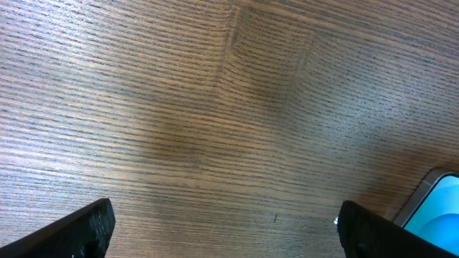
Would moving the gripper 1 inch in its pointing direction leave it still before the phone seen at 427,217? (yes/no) Yes
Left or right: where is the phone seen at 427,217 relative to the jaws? Right
